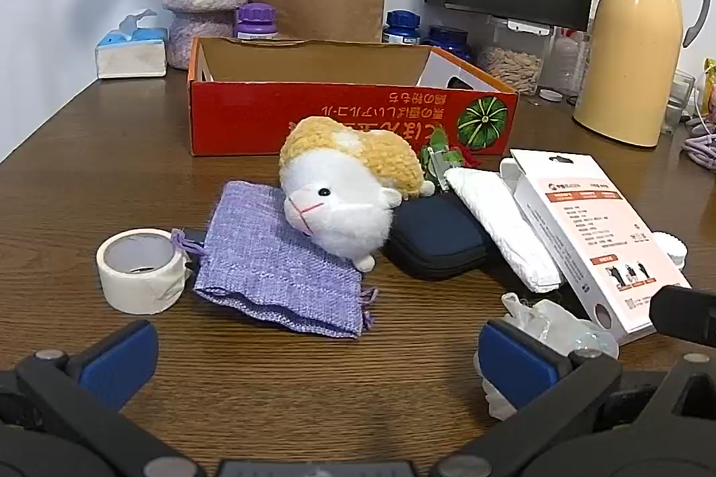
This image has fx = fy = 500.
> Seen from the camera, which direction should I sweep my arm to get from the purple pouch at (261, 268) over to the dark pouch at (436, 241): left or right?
Right.
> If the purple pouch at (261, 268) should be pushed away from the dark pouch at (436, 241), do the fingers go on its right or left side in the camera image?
Right.
